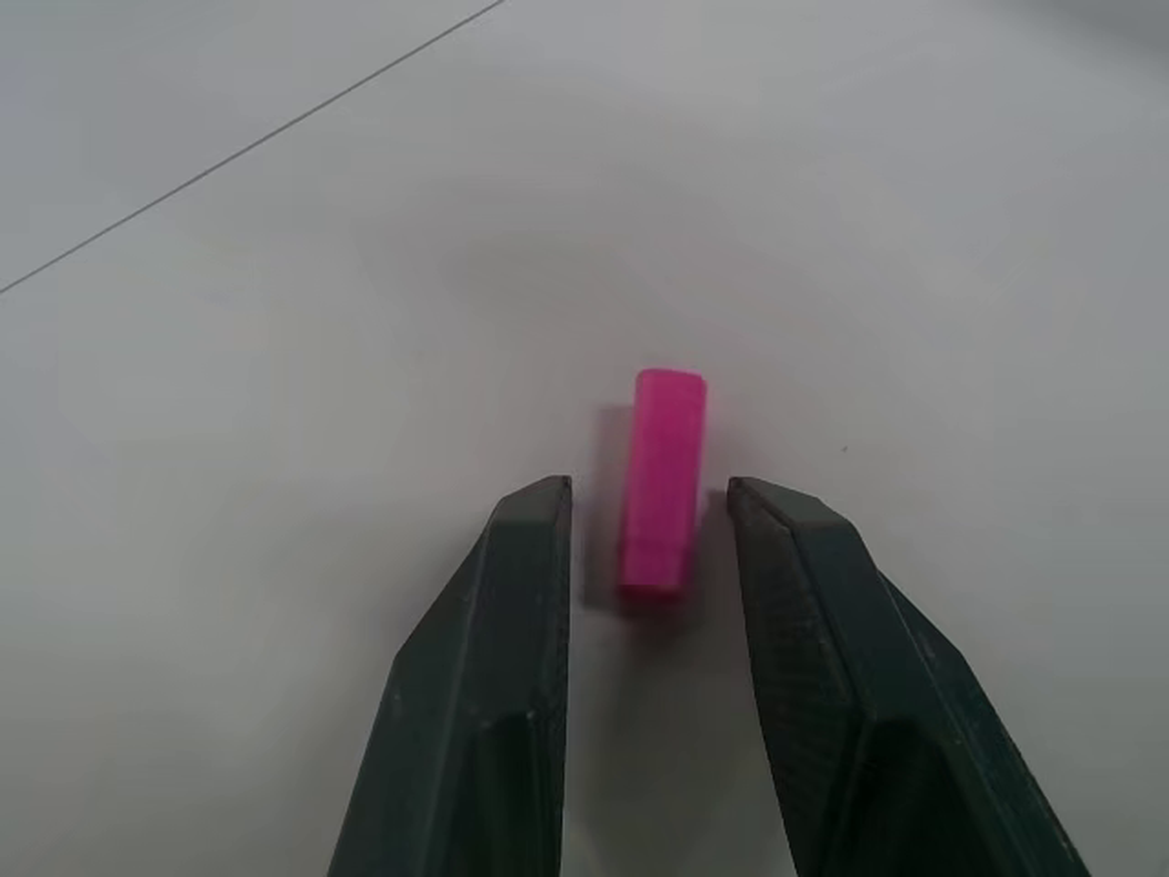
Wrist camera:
Question: What depth would a depth sensor at the camera report for the thin dark marker near (99, 232)?
Answer: 129 mm

Question: What would a ruler say the bright pink cap near (671, 397) is, lengthwise?
Answer: 31 mm

